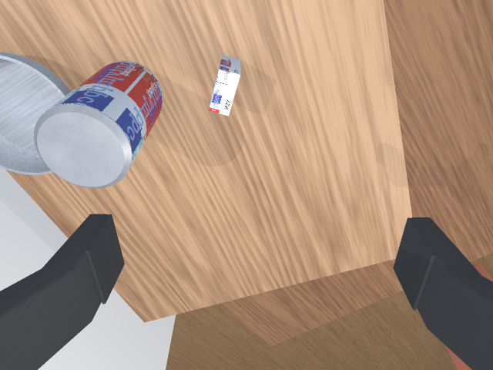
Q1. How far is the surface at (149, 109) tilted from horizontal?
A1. About 90°

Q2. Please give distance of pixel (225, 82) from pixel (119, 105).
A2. About 0.087 m

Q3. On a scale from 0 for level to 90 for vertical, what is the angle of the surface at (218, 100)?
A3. About 0°

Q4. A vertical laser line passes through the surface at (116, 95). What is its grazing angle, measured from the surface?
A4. About 0°

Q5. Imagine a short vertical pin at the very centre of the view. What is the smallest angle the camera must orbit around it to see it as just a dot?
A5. About 34°

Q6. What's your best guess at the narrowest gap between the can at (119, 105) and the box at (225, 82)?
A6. About 0.049 m

